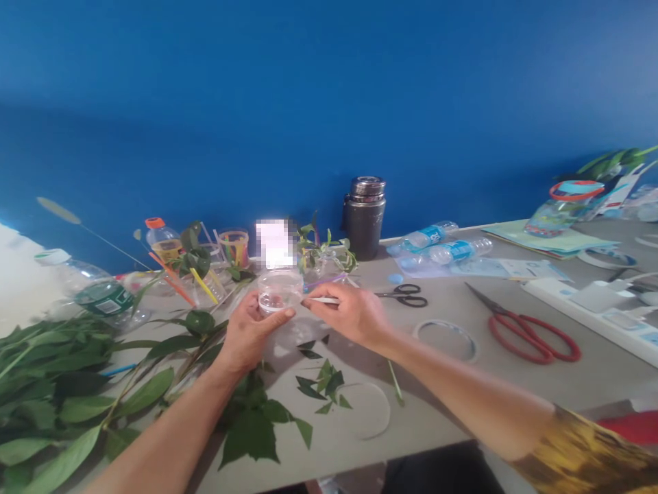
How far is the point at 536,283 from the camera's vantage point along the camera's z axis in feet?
1.554

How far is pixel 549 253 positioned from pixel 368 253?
1.459 ft

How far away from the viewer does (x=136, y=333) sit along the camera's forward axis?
0.373 m

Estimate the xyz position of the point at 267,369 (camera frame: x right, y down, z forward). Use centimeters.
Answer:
(-9.5, 24.6, 32.3)

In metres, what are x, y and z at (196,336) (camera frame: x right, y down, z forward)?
(-0.231, 0.206, 0.355)

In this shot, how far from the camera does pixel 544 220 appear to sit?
658 millimetres

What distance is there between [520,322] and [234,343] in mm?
469

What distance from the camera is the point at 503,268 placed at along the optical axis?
21.67 inches

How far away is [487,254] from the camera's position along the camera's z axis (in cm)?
60.2

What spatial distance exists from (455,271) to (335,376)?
1.323 ft

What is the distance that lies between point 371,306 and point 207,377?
221 mm

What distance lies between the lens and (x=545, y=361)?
0.350m

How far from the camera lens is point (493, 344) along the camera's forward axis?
371mm

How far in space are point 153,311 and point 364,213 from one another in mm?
526

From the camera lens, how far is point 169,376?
12.19 inches

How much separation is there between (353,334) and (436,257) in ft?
1.325

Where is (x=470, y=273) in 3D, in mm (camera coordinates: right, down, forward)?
(324, 80, 542)

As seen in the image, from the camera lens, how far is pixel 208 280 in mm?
401
